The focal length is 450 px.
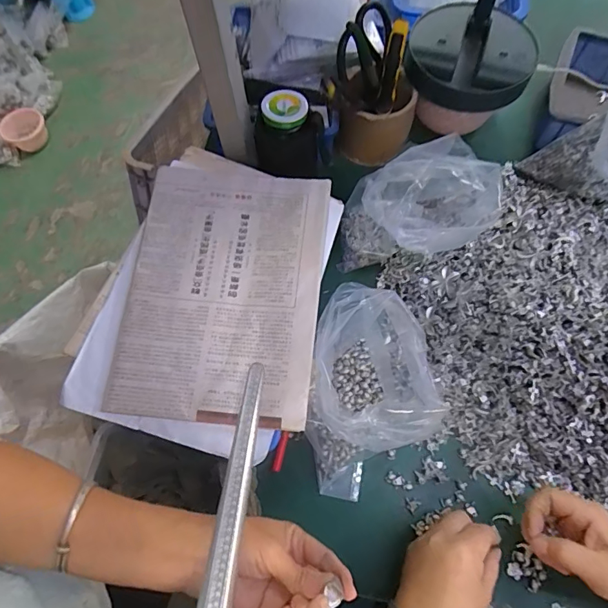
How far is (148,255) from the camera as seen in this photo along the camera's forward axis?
48.4cm

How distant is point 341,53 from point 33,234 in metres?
1.40

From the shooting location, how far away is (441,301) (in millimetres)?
514

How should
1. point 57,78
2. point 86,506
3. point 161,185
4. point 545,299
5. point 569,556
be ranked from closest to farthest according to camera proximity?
point 86,506
point 569,556
point 545,299
point 161,185
point 57,78

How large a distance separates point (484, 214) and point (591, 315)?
16.1cm

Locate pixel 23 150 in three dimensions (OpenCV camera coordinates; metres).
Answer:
(-1.021, -0.561, 1.631)

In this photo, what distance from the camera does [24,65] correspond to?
1665mm

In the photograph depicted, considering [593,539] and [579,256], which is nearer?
[593,539]

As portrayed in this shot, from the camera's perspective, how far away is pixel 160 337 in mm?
452

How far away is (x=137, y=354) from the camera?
445 mm

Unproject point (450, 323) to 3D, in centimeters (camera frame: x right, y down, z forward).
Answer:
(16.1, 2.2, 49.5)

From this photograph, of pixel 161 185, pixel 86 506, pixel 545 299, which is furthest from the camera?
pixel 161 185

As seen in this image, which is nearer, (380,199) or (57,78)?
(380,199)

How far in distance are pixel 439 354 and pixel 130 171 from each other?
0.67 meters

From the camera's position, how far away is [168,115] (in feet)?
3.13

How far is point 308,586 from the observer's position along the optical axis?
0.32 metres

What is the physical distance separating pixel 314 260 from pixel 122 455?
0.912ft

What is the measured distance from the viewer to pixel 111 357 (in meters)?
0.45

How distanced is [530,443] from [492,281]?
173 millimetres

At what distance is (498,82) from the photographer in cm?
56.6

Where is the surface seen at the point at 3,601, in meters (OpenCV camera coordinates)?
(-0.203, 0.201, 0.302)

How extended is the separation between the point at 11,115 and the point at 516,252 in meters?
1.86

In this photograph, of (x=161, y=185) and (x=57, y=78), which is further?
(x=57, y=78)
